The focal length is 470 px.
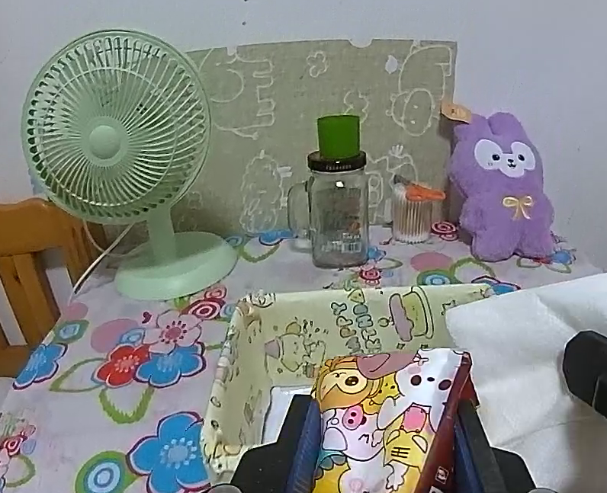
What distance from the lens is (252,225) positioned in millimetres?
733

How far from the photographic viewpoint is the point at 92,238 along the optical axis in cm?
70.1

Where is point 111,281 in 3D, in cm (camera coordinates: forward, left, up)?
(62.2, 27.1, -4.4)

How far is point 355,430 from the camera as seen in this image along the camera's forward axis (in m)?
0.109

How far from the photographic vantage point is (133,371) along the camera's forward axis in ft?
1.446

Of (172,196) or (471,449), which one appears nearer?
(471,449)

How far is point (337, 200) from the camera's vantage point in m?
0.565

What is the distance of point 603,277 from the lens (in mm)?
115

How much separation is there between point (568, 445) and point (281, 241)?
59.2cm

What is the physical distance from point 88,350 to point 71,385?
0.192 ft

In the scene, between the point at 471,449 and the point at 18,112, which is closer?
the point at 471,449

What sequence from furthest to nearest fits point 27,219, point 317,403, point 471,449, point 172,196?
point 27,219 → point 172,196 → point 317,403 → point 471,449

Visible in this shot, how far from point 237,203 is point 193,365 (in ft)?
1.083

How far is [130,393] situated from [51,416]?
0.086 meters

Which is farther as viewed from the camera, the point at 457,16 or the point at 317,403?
the point at 457,16

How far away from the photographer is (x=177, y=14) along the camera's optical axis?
600mm

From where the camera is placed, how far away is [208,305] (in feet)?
1.794

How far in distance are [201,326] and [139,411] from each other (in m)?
0.135

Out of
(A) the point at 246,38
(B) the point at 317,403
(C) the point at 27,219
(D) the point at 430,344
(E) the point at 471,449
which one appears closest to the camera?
(E) the point at 471,449

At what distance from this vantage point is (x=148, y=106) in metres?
0.436

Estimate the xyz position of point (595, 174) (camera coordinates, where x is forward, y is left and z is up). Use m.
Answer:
(0.688, -0.492, 0.134)

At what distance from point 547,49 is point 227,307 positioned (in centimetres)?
59.6

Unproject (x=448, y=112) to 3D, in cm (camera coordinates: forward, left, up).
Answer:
(64.0, -20.3, 19.8)
